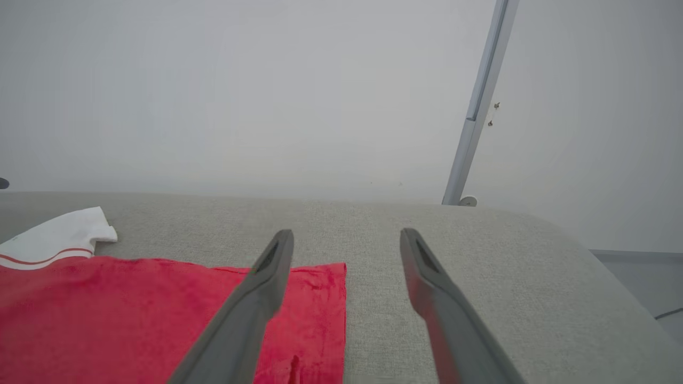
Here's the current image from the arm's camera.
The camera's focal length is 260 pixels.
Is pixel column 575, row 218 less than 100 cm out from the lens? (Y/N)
Y.

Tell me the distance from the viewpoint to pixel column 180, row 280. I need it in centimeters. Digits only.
26.5

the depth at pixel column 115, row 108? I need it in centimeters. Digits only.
52.6

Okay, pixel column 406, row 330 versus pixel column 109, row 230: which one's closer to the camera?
pixel column 406, row 330

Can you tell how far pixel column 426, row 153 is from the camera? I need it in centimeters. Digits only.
57.5

